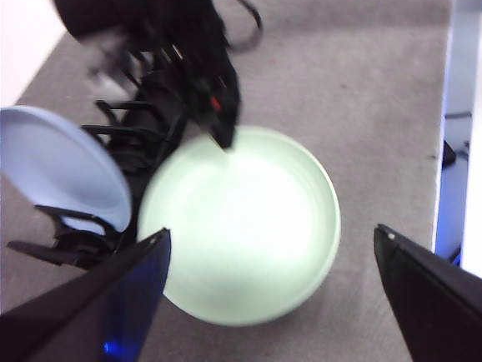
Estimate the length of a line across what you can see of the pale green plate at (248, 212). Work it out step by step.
Physical size ≈ 18.7 cm
Edge pixels: (201, 136), (282, 314)
Size in the image = √((282 − 201)² + (314 − 136)²) = 196 px
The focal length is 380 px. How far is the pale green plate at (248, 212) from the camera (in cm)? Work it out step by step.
Distance = focal length × physical size ÷ size in the image = 380 × 18.7 ÷ 196 = 36.3 cm
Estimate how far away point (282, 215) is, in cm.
37.0
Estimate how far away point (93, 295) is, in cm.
8.5
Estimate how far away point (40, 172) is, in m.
0.496
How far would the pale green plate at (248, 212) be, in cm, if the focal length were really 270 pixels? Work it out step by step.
Distance = focal length × physical size ÷ size in the image = 270 × 18.7 ÷ 196 = 25.8 cm
